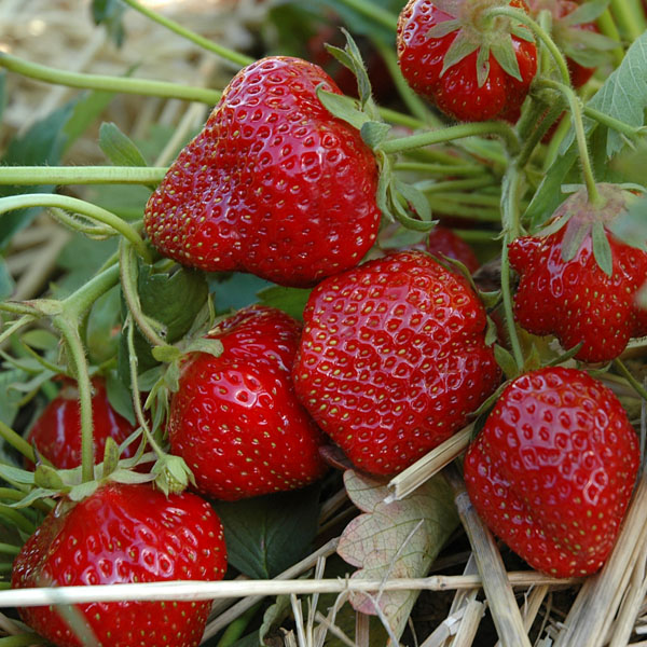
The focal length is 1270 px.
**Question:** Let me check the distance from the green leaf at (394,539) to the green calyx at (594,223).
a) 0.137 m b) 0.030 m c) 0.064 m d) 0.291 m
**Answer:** c) 0.064 m

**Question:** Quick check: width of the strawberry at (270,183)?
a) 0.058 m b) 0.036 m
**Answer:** b) 0.036 m

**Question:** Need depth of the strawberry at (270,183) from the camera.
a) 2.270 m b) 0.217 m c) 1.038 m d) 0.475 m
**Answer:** b) 0.217 m

